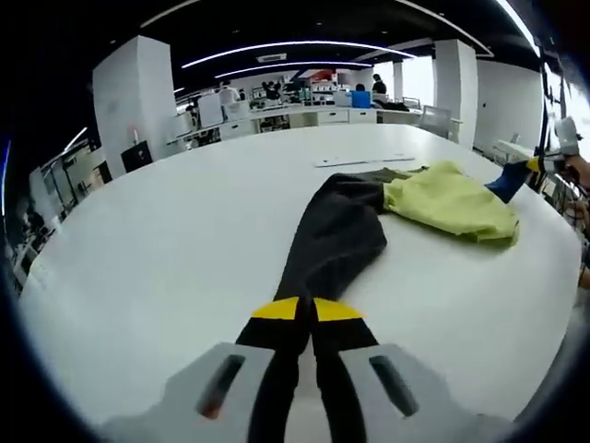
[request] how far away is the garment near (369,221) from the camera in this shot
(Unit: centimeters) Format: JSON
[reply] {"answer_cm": 22.8}
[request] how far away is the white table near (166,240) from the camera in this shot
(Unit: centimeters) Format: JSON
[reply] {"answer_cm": 29.4}
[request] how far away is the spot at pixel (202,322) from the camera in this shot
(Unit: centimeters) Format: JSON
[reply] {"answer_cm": 16.4}
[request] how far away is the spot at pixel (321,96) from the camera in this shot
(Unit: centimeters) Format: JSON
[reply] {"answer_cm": 467.2}
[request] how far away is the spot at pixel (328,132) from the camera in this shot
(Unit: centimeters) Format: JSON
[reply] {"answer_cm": 78.7}
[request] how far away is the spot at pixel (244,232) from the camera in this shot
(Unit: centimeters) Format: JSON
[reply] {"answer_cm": 29.2}
